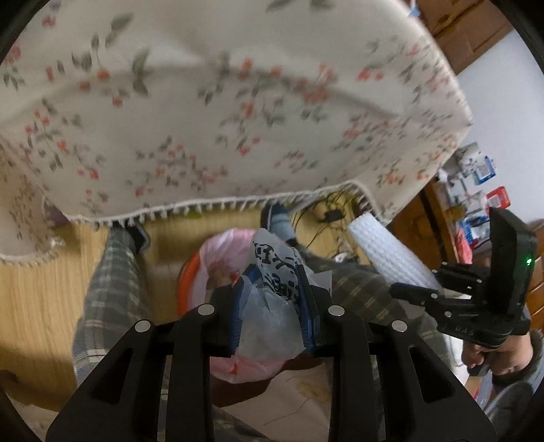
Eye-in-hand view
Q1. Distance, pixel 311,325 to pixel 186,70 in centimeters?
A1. 18.5 cm

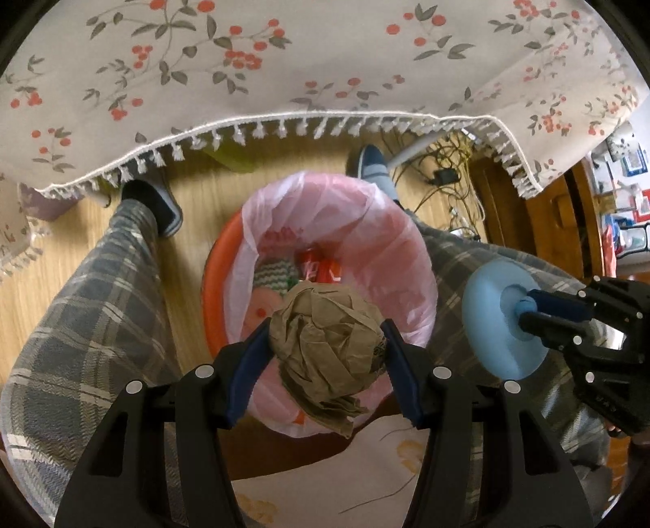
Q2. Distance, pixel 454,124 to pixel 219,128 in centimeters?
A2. 29.6 cm

